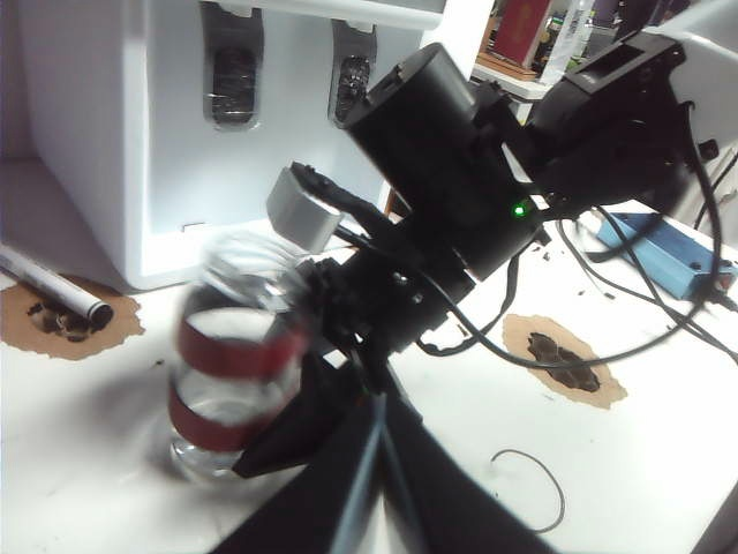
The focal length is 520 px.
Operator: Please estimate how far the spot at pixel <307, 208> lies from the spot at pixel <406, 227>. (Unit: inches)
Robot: approx. 2.5 in
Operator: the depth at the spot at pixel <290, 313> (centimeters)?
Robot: approx. 27.4 cm
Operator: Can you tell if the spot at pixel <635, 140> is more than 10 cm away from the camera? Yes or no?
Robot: yes
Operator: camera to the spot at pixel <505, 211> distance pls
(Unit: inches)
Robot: approx. 10.3 in
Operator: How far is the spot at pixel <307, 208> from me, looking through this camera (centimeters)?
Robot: approx. 22.8 cm
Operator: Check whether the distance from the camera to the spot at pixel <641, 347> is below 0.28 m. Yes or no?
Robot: no
